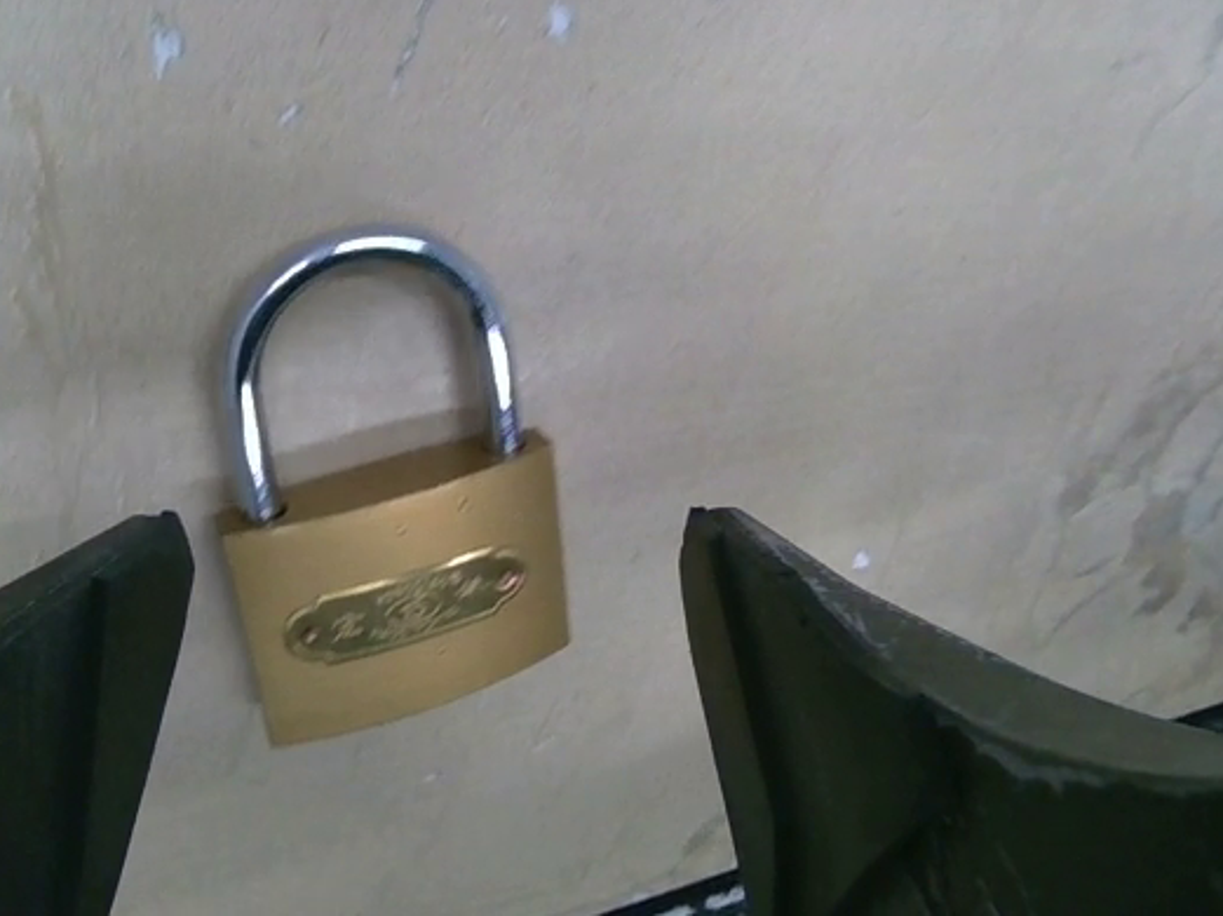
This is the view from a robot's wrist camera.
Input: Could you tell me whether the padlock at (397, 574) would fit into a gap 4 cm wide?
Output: no
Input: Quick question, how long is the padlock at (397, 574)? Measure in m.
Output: 0.098 m
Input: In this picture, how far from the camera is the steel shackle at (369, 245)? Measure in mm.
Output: 185 mm
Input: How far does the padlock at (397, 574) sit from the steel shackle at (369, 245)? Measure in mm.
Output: 63 mm
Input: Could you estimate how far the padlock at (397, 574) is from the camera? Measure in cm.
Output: 19.5 cm
